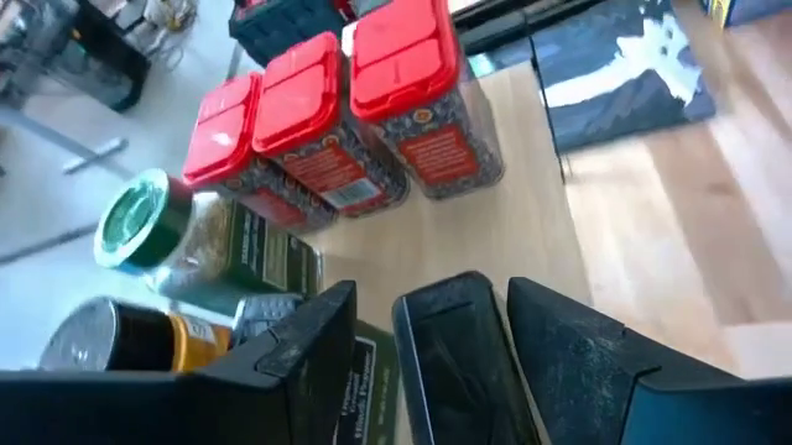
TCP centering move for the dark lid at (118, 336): 4.1 in to the left, 1.0 in down.
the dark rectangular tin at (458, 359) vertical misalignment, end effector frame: 0.5 in down.
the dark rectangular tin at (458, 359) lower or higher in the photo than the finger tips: Lower.
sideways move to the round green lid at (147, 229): 4.2 in to the left.
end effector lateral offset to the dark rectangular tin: 0.2 in to the right.
